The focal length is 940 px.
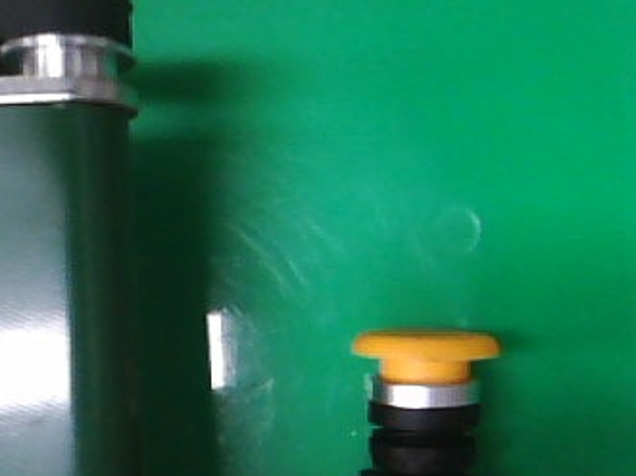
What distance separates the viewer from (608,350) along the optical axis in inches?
10.47

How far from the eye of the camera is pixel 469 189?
0.902 ft

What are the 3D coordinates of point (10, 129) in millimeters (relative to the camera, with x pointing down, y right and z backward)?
(-22, -63, -208)

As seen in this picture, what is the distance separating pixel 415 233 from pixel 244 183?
51 mm

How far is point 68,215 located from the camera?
0.677 ft

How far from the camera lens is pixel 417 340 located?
9.24 inches

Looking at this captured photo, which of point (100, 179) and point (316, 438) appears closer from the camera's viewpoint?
point (100, 179)

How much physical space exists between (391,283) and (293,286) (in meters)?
0.03

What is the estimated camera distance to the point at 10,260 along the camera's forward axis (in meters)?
0.20

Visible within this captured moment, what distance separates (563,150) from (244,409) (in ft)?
0.39

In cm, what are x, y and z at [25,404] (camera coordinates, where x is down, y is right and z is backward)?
(3.4, -6.0, -20.2)

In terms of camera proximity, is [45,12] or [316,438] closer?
[45,12]

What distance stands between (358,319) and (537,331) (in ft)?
0.17

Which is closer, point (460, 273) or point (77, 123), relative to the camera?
point (77, 123)

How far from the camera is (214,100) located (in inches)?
10.83

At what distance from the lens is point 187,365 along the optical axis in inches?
10.41

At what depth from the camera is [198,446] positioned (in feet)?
0.86

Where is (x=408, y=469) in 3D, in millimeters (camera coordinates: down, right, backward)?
(58, 22, -234)

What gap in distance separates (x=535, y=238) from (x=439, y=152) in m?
0.04

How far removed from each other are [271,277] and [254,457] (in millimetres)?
51

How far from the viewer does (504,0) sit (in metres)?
0.28
